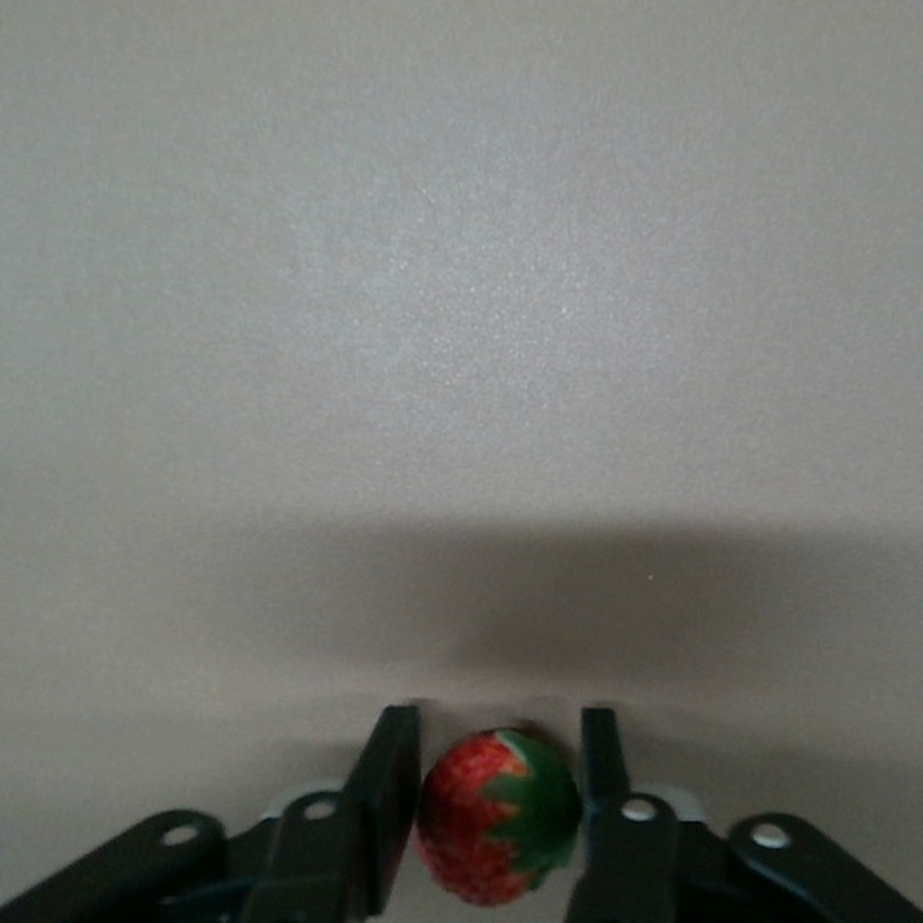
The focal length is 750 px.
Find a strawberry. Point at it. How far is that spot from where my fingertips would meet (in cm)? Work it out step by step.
Where the fingertips would meet: pixel (495, 751), depth ≈ 16.4 cm
Strawberry: pixel (500, 797), depth ≈ 14.0 cm
Ahead = object depth - fingertip depth = 14.0 - 16.4 = -2.4 cm
Right of the fingertips ≈ 0.2 cm
Down from the fingertips ≈ -0.1 cm
Distance = √(ahead² + right² + down²) = √((-2.4)² + 0.2² + (-0.1)²) = 2.4 cm
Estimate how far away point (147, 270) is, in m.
0.16
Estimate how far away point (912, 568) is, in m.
0.16
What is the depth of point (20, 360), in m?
0.16
